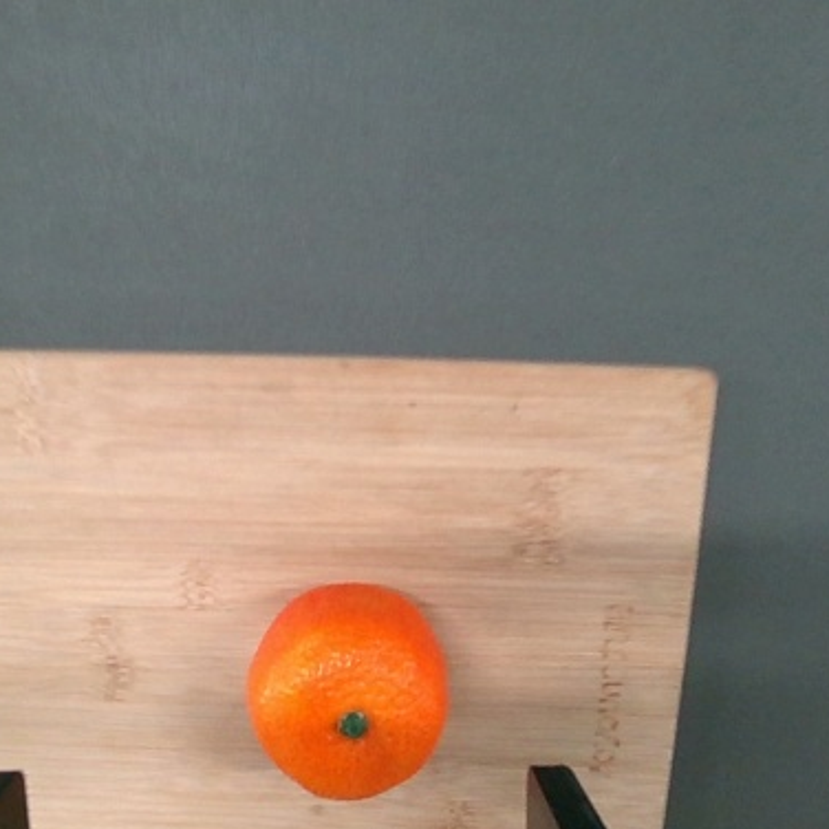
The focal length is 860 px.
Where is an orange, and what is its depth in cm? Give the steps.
Pixel: (345, 688)
Endpoints: (348, 585), (348, 799)
Size in pixels = 799 - 585 = 214 px
Physical size ~ 7.1 cm
Distance from the camera = focal length * physical size / size in pixels = 860 * 7.1 / 214 = 28.5 cm
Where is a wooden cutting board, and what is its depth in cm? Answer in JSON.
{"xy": [56, 545], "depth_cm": 31.2}
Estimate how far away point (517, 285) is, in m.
0.301
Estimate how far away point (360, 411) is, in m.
0.299
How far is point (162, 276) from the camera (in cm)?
30.3
